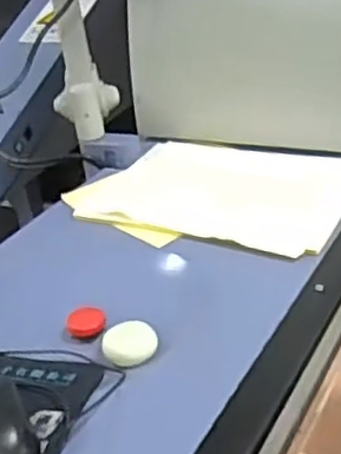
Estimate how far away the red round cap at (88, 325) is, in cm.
75.2
